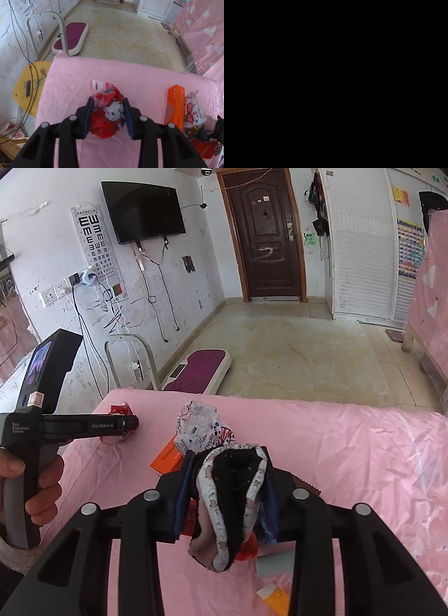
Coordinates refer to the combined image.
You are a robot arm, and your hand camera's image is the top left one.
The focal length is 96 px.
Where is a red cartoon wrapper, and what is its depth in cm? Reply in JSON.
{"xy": [108, 118], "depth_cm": 9.2}
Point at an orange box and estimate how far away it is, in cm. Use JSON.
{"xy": [175, 107], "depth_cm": 11.1}
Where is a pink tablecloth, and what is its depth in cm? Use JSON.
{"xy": [137, 79], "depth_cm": 14.7}
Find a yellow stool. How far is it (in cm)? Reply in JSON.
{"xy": [28, 85], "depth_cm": 43.1}
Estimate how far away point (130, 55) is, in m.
1.158
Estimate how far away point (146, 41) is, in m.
1.340
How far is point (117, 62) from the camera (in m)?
0.158
